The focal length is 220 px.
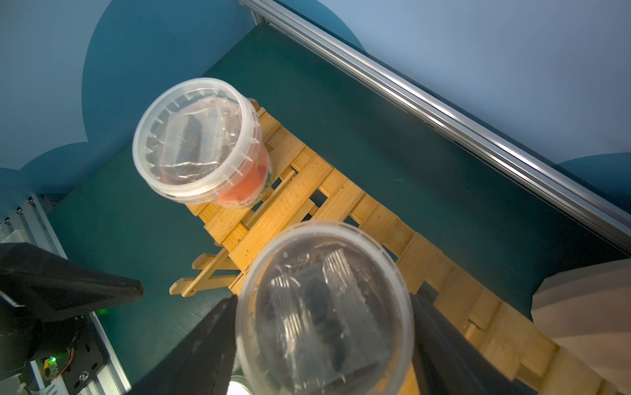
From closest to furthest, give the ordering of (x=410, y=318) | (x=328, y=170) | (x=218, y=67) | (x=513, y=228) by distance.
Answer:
1. (x=410, y=318)
2. (x=328, y=170)
3. (x=513, y=228)
4. (x=218, y=67)

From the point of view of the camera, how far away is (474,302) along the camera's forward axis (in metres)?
0.140

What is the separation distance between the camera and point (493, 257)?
393 mm

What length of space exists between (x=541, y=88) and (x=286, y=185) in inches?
15.02

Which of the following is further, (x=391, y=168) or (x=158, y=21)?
(x=158, y=21)

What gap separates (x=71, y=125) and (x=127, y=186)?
6.79 inches

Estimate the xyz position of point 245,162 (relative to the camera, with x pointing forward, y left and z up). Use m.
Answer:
(0.119, 0.038, 0.011)

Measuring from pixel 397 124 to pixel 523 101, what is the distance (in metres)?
0.208

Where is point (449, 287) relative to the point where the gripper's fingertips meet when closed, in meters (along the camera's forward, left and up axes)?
(0.049, -0.086, -0.012)

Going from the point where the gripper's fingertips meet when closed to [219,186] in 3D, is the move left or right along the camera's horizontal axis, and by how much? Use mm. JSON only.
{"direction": "left", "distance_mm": 51}

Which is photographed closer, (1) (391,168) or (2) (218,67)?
(1) (391,168)

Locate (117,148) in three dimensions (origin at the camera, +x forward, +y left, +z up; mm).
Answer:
(597, 538, 91)

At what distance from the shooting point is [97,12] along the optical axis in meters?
0.431

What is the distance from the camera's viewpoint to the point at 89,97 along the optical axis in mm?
496

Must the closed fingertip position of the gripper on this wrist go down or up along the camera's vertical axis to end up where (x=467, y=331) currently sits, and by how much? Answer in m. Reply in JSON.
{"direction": "down", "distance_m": 0.034}

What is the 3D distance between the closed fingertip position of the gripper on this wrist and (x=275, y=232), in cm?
8.1

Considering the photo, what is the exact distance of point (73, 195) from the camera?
534mm

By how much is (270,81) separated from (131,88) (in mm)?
337

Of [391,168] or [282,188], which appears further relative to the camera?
[391,168]

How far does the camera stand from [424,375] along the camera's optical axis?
8.0cm

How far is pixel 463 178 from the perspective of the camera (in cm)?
44.2

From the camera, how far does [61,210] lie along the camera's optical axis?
0.523 metres

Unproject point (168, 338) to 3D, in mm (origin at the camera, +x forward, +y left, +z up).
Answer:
(408, 274, -264)

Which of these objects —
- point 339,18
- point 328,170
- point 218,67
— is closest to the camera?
point 328,170

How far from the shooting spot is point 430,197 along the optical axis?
43.7 cm

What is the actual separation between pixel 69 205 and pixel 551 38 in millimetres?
934

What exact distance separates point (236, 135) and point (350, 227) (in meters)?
0.076
